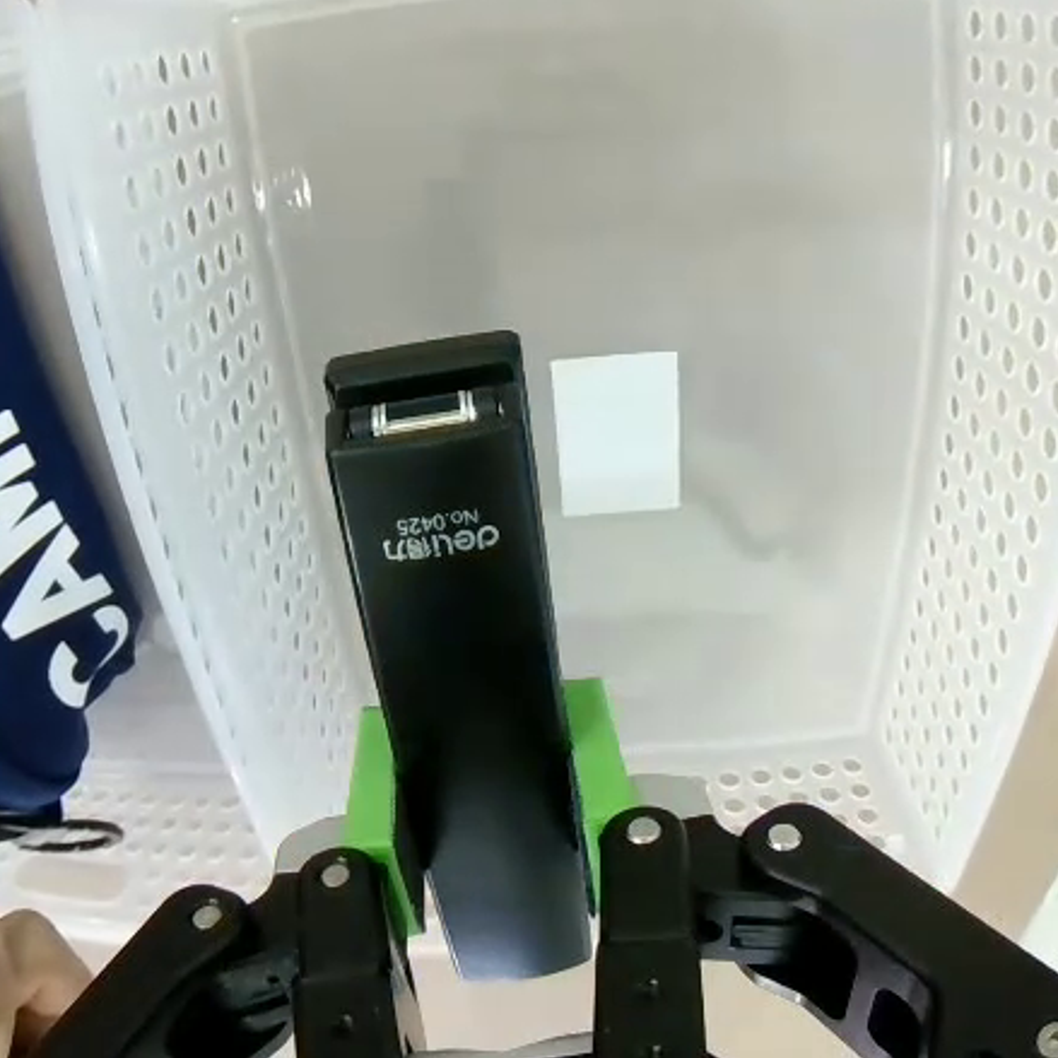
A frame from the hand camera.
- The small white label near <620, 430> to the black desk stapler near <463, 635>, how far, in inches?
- Somewhere around 5.4 inches.
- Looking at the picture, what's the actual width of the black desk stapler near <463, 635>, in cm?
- I'd say 2.6 centimeters.
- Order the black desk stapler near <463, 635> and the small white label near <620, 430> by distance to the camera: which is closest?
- The black desk stapler is closest.
